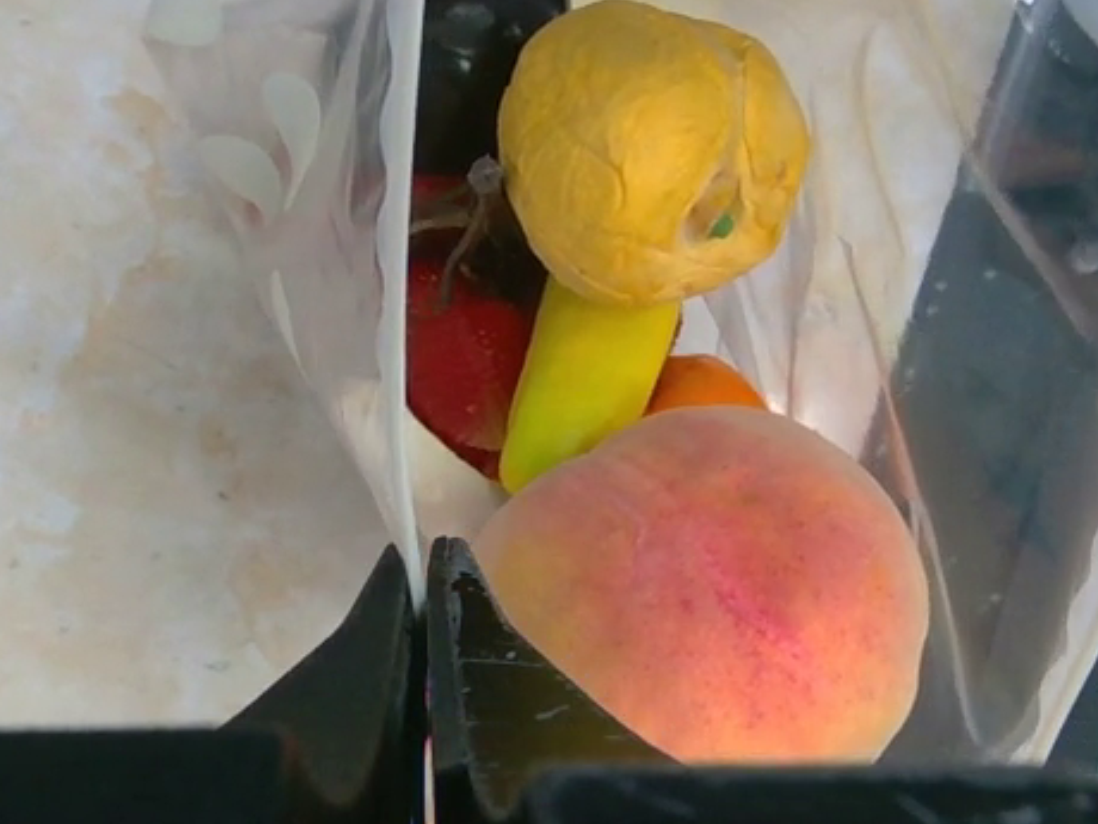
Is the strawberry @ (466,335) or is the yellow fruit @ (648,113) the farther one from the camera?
strawberry
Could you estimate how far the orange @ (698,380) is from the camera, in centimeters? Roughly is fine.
22
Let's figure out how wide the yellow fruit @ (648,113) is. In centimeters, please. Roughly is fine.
6
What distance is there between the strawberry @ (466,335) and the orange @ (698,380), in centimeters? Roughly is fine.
5
